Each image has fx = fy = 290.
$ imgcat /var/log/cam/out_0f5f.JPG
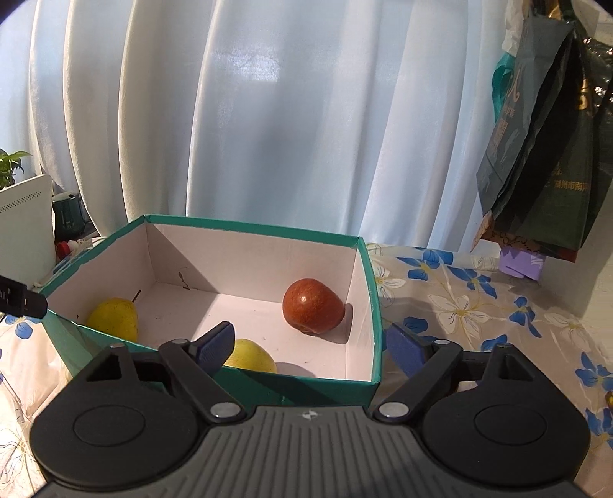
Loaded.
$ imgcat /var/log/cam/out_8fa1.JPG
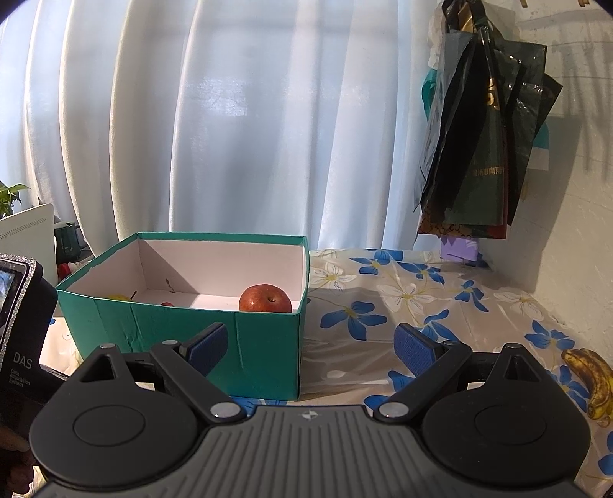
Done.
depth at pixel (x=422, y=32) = 0.447 meters
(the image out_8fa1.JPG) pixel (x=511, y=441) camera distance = 0.037 meters
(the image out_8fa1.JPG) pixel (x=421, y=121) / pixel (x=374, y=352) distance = 0.495 meters
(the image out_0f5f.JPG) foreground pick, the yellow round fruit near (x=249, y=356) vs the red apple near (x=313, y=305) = The yellow round fruit
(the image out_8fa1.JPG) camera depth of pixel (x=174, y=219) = 0.569 meters
